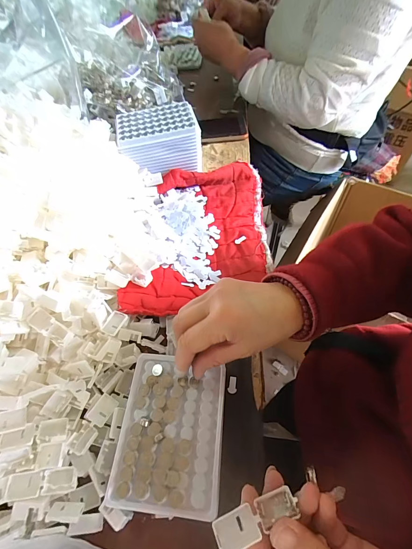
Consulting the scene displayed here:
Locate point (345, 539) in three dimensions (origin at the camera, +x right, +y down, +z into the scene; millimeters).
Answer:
(97, 184, 196)

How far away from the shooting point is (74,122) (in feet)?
1.298

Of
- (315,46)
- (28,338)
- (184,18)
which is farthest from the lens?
(184,18)

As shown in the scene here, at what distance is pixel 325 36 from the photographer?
1.612ft

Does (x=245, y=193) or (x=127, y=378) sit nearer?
(x=127, y=378)

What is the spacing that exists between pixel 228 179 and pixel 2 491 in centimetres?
47.2

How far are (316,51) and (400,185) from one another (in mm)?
1323

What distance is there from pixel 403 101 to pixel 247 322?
126.0cm

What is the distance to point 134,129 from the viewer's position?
0.440 m

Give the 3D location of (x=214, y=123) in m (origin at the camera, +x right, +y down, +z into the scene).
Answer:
(0.018, -0.337, 0.630)

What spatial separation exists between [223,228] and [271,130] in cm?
44.1

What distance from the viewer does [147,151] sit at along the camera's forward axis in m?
0.437

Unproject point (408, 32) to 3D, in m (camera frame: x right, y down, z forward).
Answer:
(0.351, -0.419, 0.490)

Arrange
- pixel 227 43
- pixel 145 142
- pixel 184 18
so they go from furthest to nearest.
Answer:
1. pixel 184 18
2. pixel 227 43
3. pixel 145 142

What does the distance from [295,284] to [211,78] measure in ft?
2.307

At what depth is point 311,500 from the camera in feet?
0.603

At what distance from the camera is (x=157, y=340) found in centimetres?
34.4

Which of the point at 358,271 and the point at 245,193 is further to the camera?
the point at 245,193

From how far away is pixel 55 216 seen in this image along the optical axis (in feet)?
1.100

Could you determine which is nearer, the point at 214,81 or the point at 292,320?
the point at 292,320

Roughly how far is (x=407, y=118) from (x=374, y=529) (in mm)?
1477

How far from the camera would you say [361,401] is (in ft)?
1.143

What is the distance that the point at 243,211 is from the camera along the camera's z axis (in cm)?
44.4
